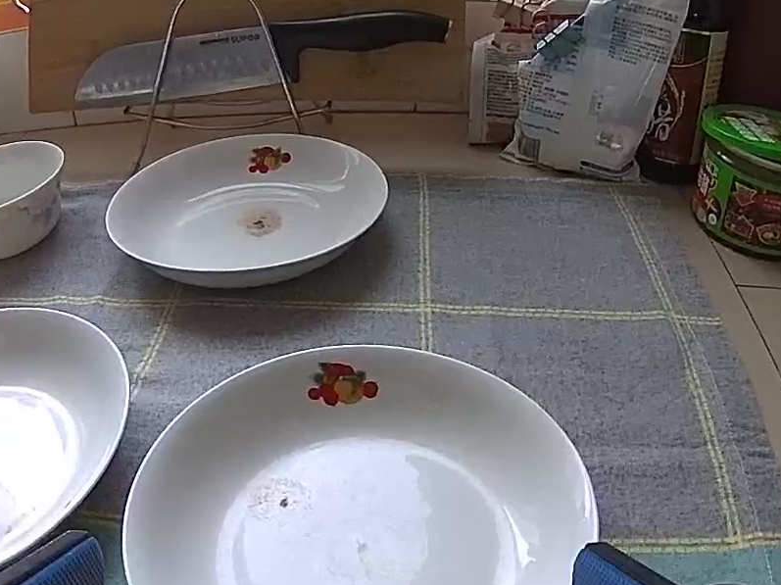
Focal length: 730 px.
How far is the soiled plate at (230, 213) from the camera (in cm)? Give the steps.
Real span ≈ 17.7 cm
Opposite edges: (105, 215), (384, 207)
Span in the image = sqrt((384 - 105)^2 + (215 - 207)^2) = 279 px
Distance = focal length * real span / span in the image = 730 * 17.7 / 279 = 46.3 cm
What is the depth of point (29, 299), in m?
0.434
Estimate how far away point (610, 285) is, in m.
0.416
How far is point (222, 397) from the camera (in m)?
0.317
